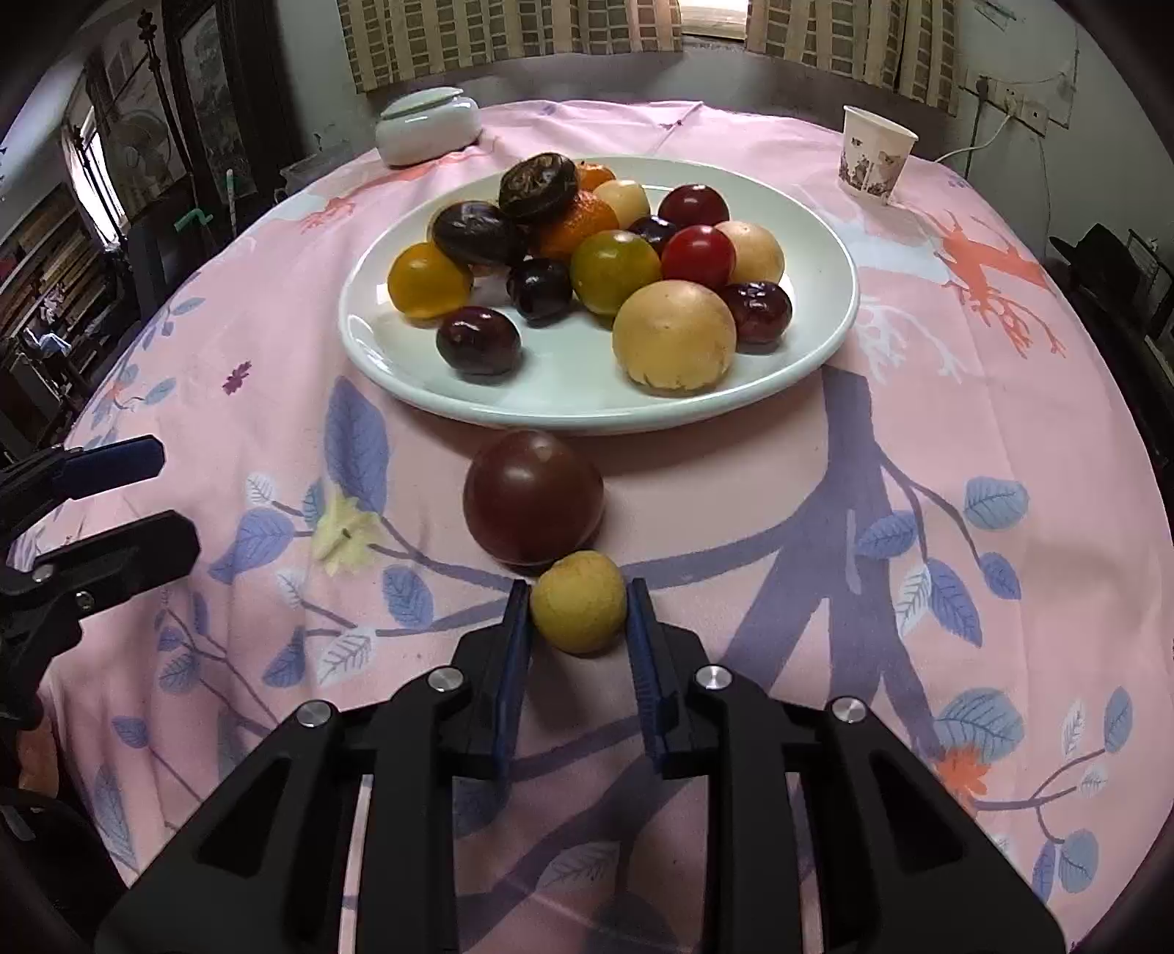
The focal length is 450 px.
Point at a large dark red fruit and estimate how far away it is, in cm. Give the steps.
Location: (534, 496)
Endpoints: (472, 461), (589, 543)
Size in pixels = √((589 - 472)² + (543 - 461)²) = 143 px
True size ≈ 4.1 cm
Depth = focal length × true size / size in pixels = 450 × 4.1 / 143 = 12.9 cm
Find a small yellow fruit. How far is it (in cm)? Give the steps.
Location: (578, 613)
Endpoints: (530, 605), (626, 601)
Size in pixels = √((626 - 530)² + (605 - 601)²) = 96 px
True size ≈ 2.5 cm
Depth = focal length × true size / size in pixels = 450 × 2.5 / 96 = 11.7 cm
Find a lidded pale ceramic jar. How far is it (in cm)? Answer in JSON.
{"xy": [430, 133], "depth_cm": 39.3}
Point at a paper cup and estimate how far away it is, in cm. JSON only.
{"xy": [874, 166], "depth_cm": 25.5}
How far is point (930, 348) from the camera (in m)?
0.174
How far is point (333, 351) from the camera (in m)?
0.209
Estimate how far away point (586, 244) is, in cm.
17.3
